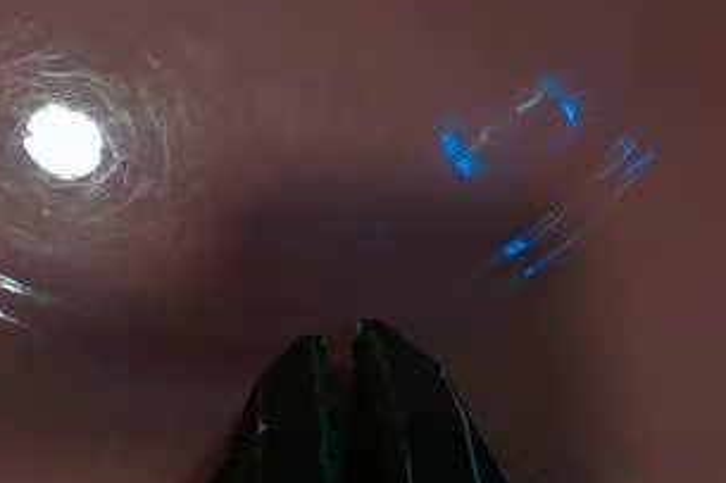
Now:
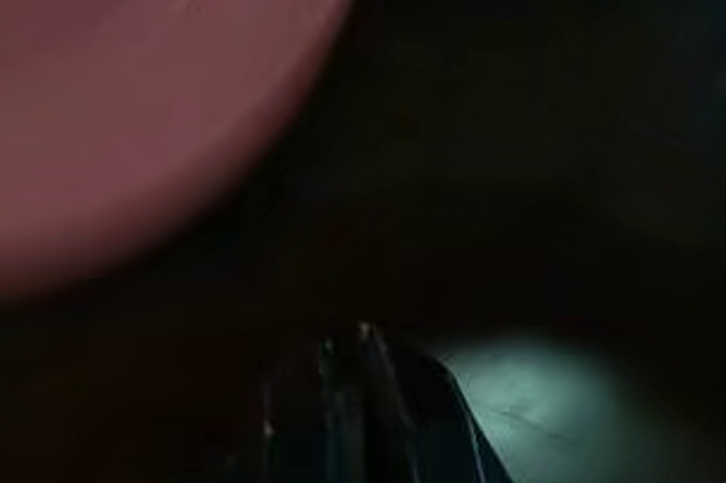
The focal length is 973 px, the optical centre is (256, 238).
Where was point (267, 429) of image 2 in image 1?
on the gripper
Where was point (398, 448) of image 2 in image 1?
on the gripper
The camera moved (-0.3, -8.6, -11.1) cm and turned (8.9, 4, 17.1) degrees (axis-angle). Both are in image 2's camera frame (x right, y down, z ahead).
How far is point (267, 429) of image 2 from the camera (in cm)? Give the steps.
In image 1: it moves with the camera, so can't triangulate
Depth by eye ~ 8.4 cm
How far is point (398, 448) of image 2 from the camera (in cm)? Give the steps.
In image 1: it moves with the camera, so can't triangulate
Depth by eye ~ 8.2 cm
